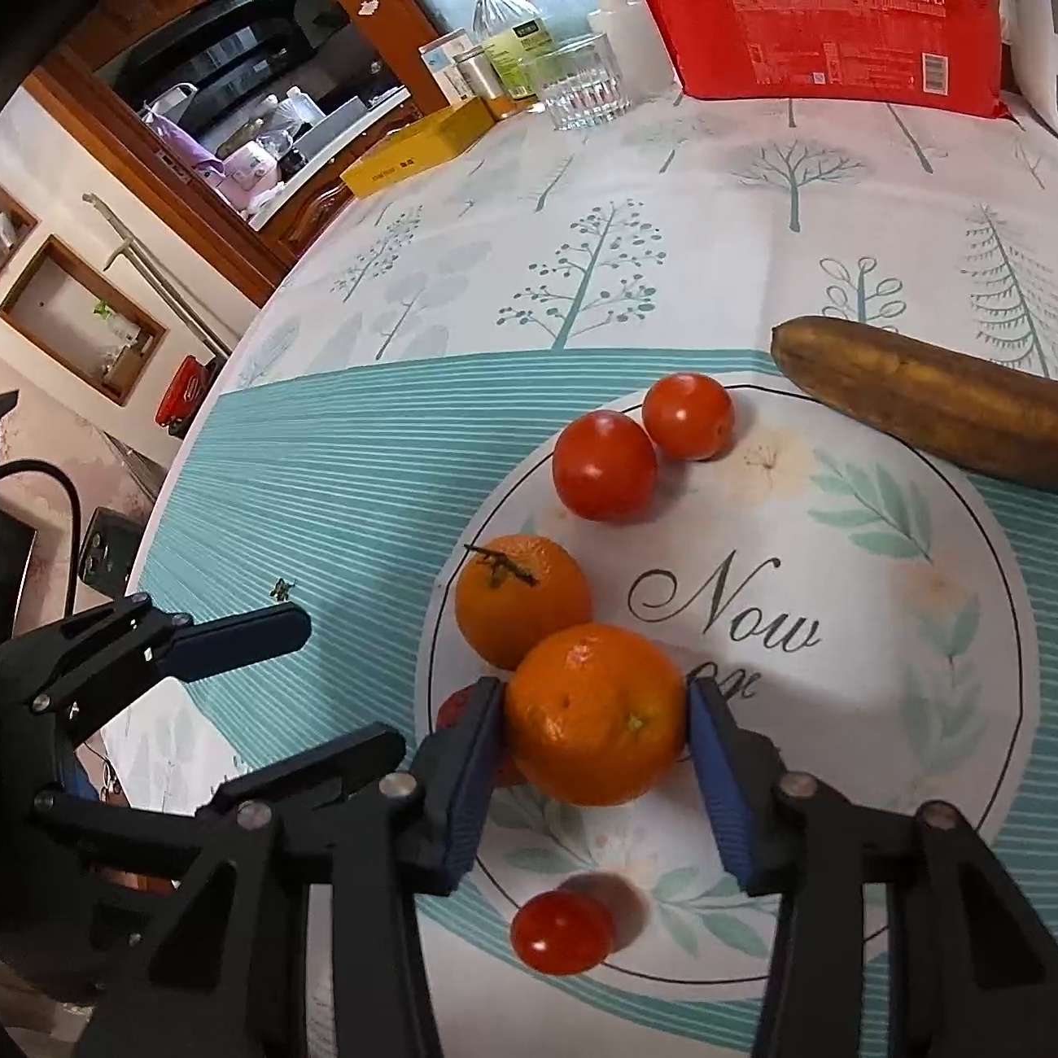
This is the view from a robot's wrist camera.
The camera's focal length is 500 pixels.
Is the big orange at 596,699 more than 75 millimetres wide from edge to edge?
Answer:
No.
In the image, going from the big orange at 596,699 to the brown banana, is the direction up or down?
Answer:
Up.
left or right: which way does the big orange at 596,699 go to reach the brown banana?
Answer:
Right.
